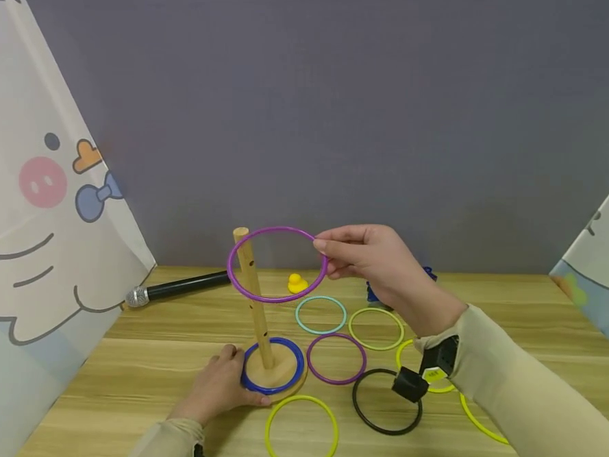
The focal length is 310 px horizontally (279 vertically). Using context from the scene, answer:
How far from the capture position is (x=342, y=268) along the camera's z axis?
0.359 metres

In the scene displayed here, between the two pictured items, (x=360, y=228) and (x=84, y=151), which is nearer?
(x=360, y=228)

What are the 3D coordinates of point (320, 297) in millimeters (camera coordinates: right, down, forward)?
(38, 176, 719)

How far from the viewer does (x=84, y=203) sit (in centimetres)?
55.6

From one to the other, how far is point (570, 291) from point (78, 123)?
106.5cm

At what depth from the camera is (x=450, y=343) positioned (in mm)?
282

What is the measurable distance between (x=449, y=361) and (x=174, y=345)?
1.710ft

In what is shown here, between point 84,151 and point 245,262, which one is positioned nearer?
point 245,262

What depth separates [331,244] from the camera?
1.126ft

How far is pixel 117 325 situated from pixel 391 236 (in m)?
0.627

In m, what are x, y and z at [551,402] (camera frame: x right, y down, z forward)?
(0.212, 0.165, 0.270)

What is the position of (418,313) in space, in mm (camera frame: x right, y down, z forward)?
(109, 90, 298)

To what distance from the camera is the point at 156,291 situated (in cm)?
71.9

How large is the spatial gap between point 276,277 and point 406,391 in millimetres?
526

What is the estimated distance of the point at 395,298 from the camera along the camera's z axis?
30.5cm

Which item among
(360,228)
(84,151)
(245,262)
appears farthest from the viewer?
(84,151)

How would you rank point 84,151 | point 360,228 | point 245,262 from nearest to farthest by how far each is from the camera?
1. point 360,228
2. point 245,262
3. point 84,151

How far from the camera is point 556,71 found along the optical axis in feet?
4.832

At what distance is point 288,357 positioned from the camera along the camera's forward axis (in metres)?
0.572

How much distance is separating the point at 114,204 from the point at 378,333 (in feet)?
2.051

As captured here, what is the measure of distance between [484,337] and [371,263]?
0.119 meters

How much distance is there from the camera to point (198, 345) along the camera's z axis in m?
0.610
